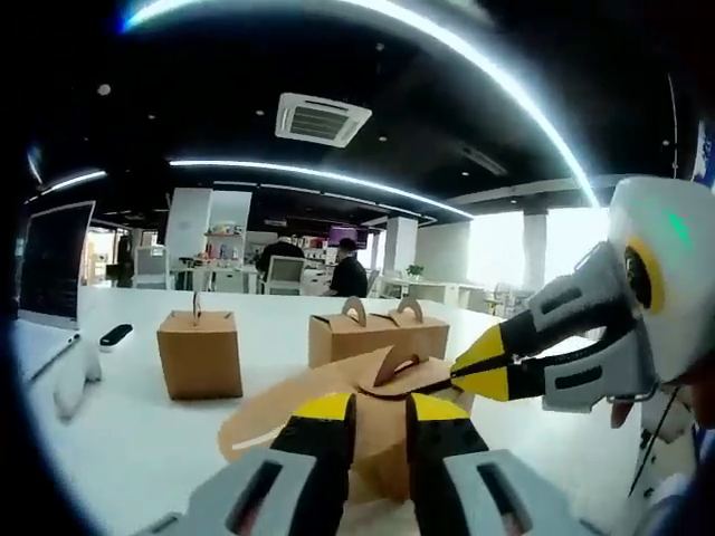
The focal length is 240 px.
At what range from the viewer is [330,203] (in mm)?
5202

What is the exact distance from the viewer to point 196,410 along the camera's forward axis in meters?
0.171

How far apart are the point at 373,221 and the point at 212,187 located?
3.968 m

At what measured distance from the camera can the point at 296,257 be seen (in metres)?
2.684

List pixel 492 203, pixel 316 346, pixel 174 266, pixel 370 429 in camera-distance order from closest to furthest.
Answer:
pixel 370 429, pixel 316 346, pixel 174 266, pixel 492 203

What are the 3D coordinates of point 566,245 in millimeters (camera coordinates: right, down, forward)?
(3539, -777, 3218)

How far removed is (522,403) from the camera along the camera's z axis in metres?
0.251

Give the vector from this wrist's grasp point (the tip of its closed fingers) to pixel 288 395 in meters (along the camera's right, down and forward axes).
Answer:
(-0.049, 0.015, 0.001)

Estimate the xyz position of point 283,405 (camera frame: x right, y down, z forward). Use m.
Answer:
(-0.052, 0.067, 0.115)

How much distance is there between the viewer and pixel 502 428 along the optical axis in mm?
203

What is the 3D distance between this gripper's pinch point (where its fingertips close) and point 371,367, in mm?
36

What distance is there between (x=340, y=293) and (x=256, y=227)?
159.37 inches

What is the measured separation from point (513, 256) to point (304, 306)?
14.904 feet

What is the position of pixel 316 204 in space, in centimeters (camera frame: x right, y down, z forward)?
(-137.2, -196.5, 527.4)

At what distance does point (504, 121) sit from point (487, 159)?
94.0cm

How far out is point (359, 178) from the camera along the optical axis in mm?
3857

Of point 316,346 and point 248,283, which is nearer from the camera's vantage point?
point 316,346

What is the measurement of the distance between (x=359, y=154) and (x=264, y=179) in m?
2.159

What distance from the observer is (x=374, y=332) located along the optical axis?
290 mm

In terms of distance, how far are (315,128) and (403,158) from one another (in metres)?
1.482

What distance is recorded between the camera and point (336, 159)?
10.703 ft

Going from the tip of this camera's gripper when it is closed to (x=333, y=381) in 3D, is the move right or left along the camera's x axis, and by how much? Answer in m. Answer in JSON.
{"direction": "left", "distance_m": 0.024}

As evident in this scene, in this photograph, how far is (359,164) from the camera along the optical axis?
11.235 feet

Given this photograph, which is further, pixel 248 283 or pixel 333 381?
pixel 248 283

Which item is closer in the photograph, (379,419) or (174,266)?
(379,419)

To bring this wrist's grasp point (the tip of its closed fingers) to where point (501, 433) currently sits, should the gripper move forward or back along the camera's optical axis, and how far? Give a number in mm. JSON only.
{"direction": "forward", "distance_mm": 69}

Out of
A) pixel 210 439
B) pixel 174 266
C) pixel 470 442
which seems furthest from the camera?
pixel 174 266
